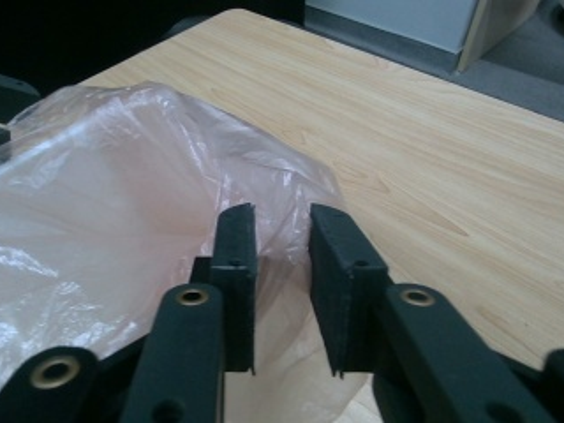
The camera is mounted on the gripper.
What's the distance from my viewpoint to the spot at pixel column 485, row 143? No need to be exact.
39 centimeters
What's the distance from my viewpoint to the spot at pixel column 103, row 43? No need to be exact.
108 centimeters
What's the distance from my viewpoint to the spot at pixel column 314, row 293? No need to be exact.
10 centimeters
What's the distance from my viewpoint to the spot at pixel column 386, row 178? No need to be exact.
36 centimeters
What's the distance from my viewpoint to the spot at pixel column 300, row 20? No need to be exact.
157 centimeters
